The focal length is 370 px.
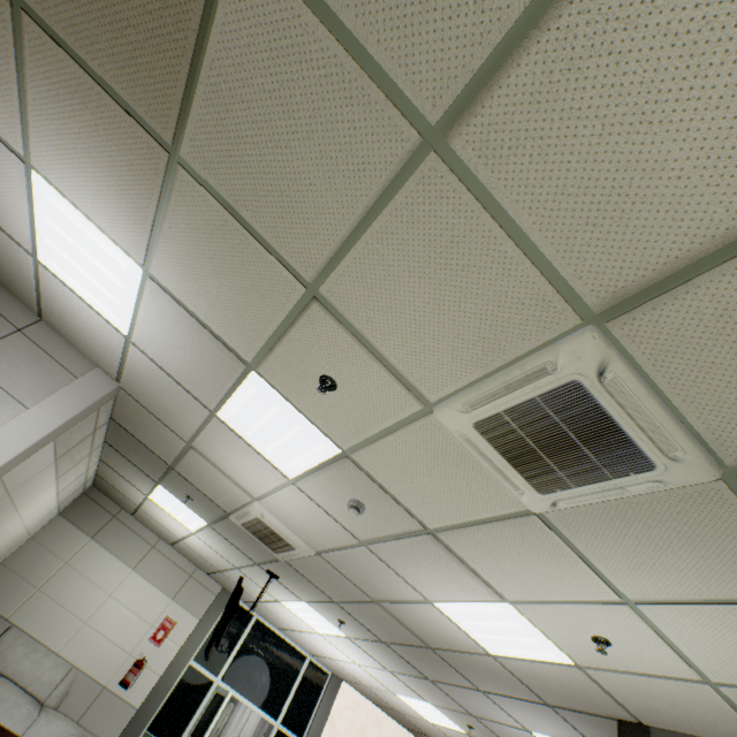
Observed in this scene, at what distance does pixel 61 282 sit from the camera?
10.7 ft

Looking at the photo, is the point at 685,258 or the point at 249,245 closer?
the point at 685,258

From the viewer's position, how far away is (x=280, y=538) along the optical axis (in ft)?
15.0

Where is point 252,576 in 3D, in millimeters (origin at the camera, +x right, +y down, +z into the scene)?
(-2028, 3642, 6457)

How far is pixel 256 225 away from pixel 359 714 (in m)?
10.9

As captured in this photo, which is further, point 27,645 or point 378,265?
point 27,645

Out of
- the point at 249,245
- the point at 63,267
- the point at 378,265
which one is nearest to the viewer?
the point at 378,265

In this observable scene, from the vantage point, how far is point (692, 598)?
2.28 metres

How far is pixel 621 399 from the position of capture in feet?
5.44

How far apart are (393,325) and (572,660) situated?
370 cm

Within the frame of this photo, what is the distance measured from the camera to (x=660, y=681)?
298 centimetres

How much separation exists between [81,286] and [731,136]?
4.09m

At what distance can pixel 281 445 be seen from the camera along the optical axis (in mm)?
3311

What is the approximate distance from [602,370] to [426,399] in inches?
37.1

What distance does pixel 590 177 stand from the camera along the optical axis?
1290mm

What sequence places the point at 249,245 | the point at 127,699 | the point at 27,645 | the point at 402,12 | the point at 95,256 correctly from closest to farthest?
the point at 402,12 → the point at 249,245 → the point at 95,256 → the point at 27,645 → the point at 127,699

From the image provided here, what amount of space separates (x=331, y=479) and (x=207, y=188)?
242 cm

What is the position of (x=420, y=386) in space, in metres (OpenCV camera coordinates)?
(0.31, 0.11, 2.20)

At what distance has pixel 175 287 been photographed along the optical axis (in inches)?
103

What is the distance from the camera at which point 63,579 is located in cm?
670

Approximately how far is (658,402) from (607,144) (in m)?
1.10

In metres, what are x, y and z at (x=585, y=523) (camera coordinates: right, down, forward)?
(1.35, 0.96, 2.29)

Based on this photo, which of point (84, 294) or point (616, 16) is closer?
point (616, 16)
